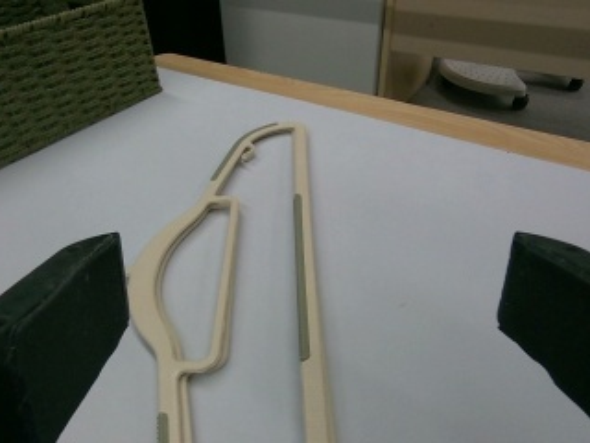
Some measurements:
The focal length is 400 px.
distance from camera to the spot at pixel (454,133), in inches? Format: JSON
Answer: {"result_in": 17.9}
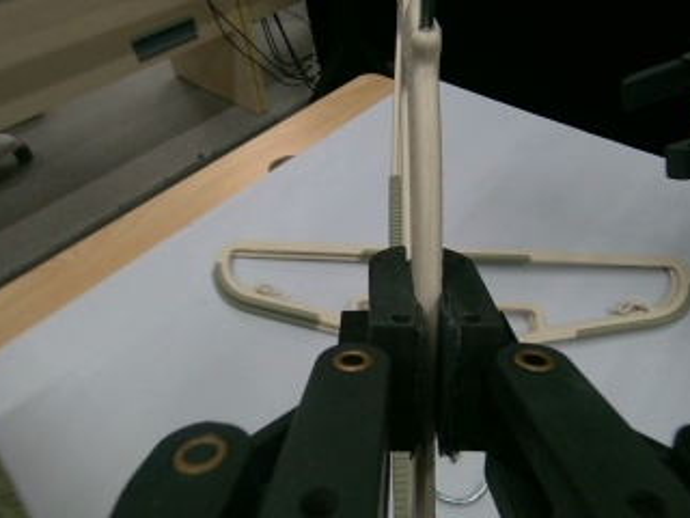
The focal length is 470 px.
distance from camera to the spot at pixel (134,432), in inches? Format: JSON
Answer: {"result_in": 13.4}
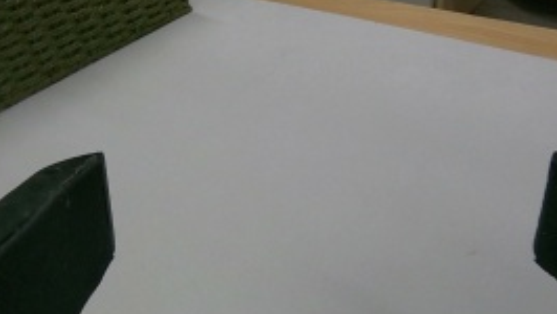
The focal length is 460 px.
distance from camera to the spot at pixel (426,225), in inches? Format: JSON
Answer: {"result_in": 10.3}
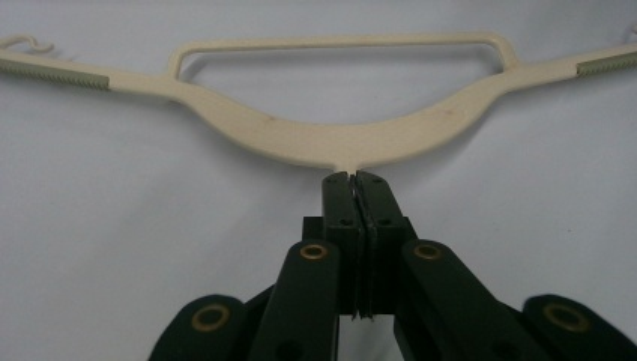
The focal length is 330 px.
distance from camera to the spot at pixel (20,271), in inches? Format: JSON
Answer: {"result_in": 5.0}
